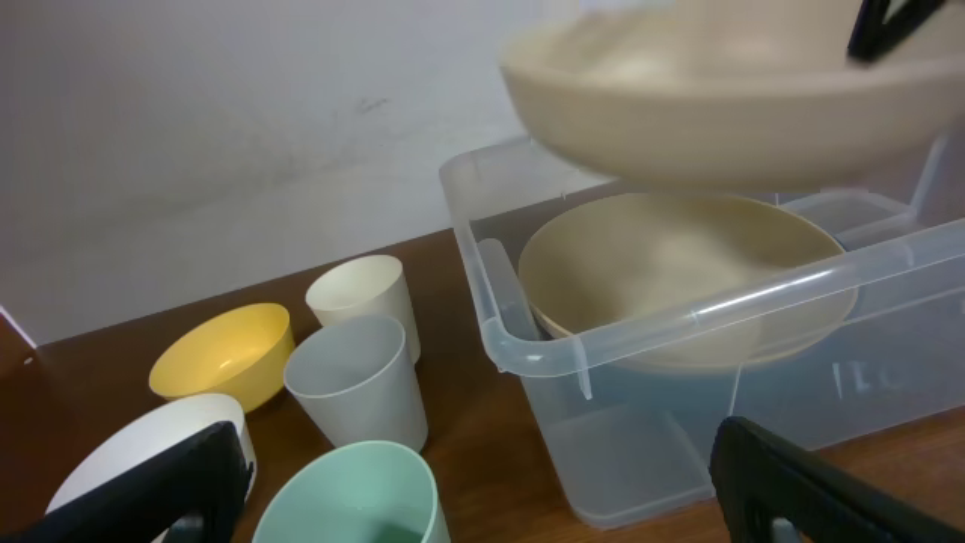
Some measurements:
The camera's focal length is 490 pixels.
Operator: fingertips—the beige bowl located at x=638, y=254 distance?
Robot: 12.9 in
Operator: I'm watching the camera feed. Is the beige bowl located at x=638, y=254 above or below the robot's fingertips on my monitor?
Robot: Above
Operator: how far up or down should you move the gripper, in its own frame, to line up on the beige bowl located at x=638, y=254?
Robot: Down by 3.5 in
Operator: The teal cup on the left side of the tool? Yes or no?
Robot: Yes
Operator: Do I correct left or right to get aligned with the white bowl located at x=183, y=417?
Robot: Left
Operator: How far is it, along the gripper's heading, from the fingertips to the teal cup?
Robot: 3.6 in
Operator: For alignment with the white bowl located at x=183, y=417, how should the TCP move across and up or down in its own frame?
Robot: Left by 8.7 in, down by 7.1 in
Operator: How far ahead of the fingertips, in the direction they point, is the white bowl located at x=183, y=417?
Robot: 8.0 in
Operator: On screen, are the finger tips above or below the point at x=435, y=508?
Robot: Above
